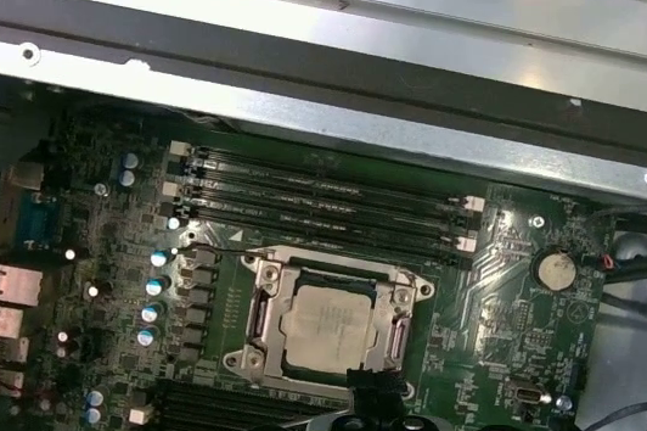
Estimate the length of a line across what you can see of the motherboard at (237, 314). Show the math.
True size: about 28.6 cm
Endpoints: (41, 296), (587, 347)
Apparent size = sqrt((587 - 41)^2 + (347 - 296)^2) = 548 px
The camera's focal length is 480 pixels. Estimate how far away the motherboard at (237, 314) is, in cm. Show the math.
Distance from the camera = focal length * true size / apparent size = 480 * 28.6 / 548 = 25.1 cm
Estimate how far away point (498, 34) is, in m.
0.279
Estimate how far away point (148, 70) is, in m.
0.103
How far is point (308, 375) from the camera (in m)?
0.255
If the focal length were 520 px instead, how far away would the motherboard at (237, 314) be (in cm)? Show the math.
Distance from the camera = focal length * true size / apparent size = 520 * 28.6 / 548 = 27.1 cm
